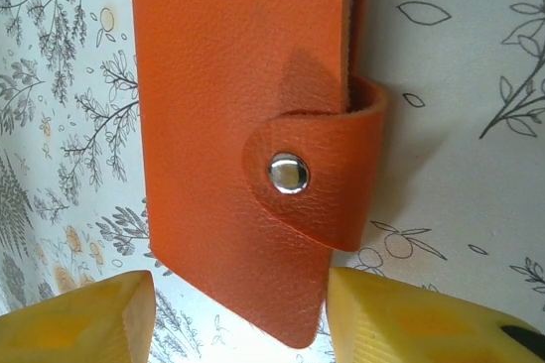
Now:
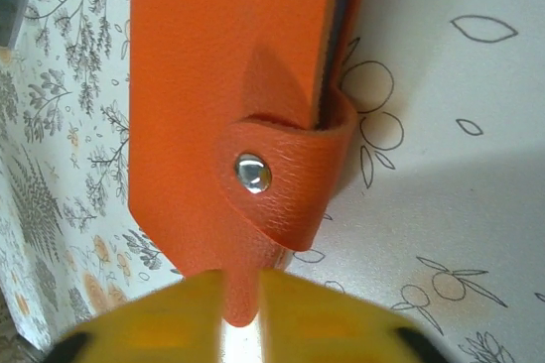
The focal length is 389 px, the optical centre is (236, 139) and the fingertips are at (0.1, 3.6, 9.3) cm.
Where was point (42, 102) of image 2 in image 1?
[12, 93]
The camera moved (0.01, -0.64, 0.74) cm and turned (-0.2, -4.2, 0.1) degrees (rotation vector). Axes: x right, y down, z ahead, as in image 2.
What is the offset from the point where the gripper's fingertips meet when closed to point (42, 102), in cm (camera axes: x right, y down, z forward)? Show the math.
Match in image 1: (12, 93)
Lens distortion: small
With the camera's turn undone = (12, 93) rotated by (0.2, 4.2, -0.1) degrees = (48, 94)
Disparity in y = 94 − 102 = -8 px, too small to triangulate
Depth by eye ≈ 23.6 cm
Right of the camera = (x − centre x) × depth / focal length = (42 − 236) × 23.6 / 389 = -11.8 cm
Down from the camera = (y − centre y) × depth / focal length = (102 − 139) × 23.6 / 389 = -2.2 cm
Offset = (right, down, depth) − fingertips = (-11.8, -2.2, 23.6) − (0.1, 3.6, 9.3) = (-11.9, -5.8, 14.3) cm
Is that point where the fingertips would close? no
